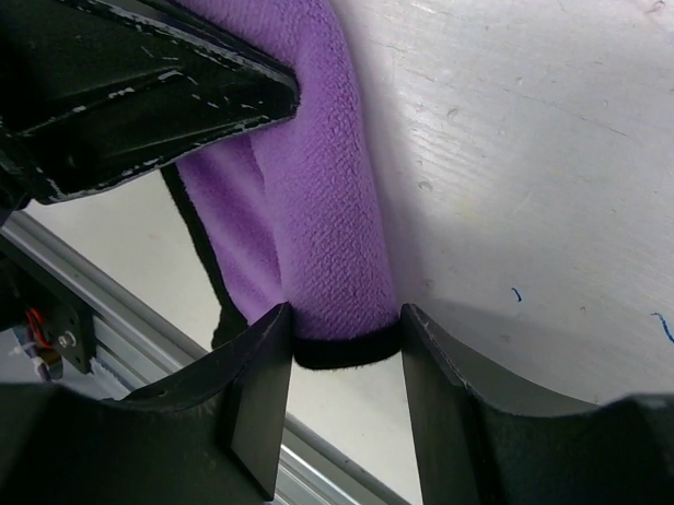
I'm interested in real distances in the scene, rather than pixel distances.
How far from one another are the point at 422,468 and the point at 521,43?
11.4cm

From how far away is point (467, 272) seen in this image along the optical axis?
0.146m

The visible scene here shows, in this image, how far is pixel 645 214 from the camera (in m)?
0.111

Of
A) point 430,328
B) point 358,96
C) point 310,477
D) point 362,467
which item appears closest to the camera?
point 430,328

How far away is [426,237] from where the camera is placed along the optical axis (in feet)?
0.495

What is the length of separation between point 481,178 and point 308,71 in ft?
0.206

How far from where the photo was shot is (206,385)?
0.256 feet

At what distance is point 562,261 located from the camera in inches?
5.01

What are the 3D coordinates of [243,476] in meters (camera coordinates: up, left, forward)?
(-0.042, 0.018, 0.080)

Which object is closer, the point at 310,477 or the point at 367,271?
the point at 367,271

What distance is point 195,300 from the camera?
9.72 inches

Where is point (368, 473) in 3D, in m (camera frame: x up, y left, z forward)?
(-0.112, -0.016, 0.214)

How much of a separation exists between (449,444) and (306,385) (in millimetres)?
149

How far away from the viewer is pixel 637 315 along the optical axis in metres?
0.120

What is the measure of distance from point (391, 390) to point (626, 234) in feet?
0.364

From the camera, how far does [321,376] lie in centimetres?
20.8

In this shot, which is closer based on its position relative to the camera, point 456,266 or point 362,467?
point 456,266

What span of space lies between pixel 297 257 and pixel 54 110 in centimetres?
8.3

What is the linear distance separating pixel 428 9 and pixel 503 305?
95 millimetres

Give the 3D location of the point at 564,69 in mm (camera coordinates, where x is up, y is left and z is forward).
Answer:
(48, -60, 111)

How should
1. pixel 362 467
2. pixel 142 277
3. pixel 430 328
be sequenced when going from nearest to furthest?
pixel 430 328, pixel 362 467, pixel 142 277

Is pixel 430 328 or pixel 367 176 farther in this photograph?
pixel 367 176

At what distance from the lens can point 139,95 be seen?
0.417 feet
